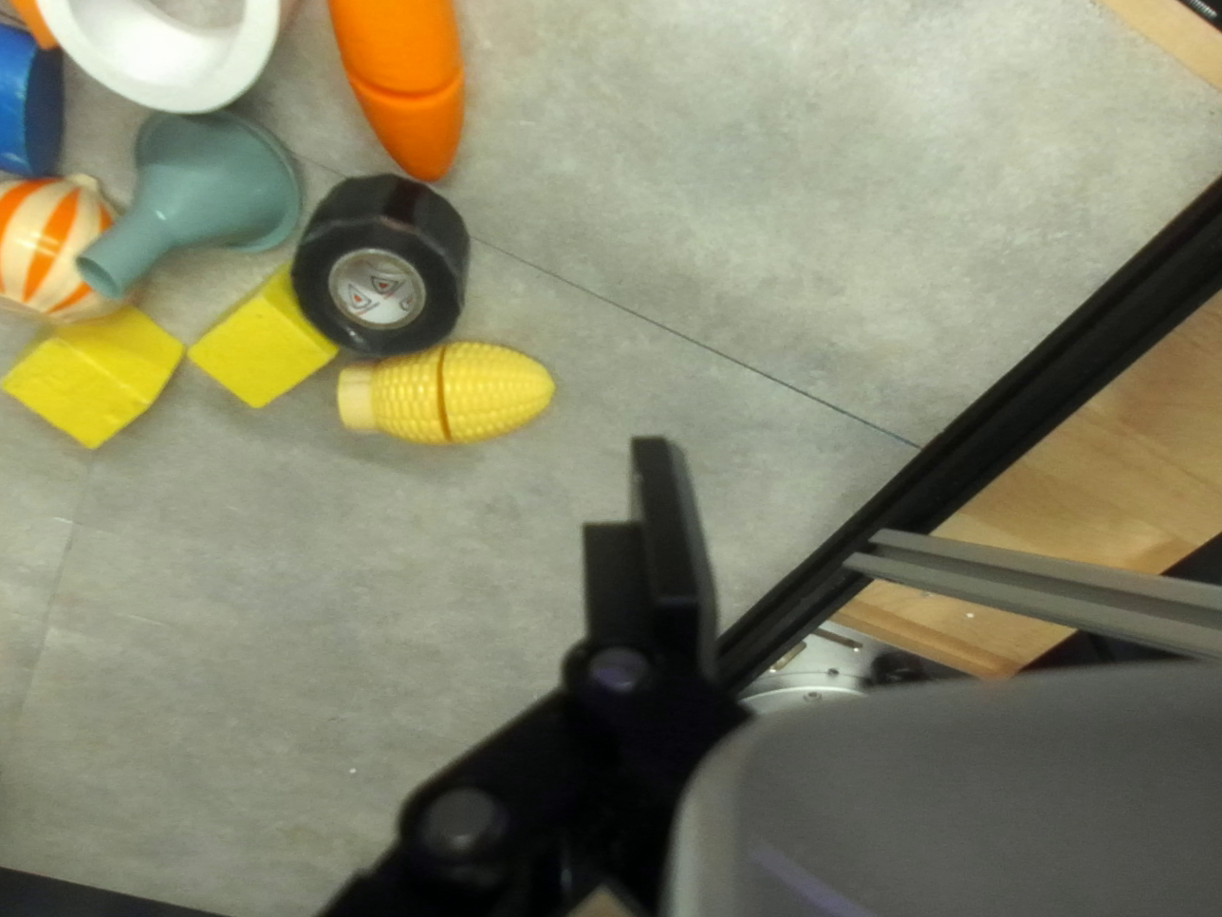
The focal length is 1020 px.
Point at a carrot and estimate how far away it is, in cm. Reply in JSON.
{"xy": [403, 60], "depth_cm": 28.1}
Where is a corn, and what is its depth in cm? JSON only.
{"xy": [447, 395], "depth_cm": 36.2}
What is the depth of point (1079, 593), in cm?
38.1
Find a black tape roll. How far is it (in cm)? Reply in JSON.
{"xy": [379, 268], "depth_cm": 32.9}
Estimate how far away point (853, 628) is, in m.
0.487
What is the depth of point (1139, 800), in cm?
7.2
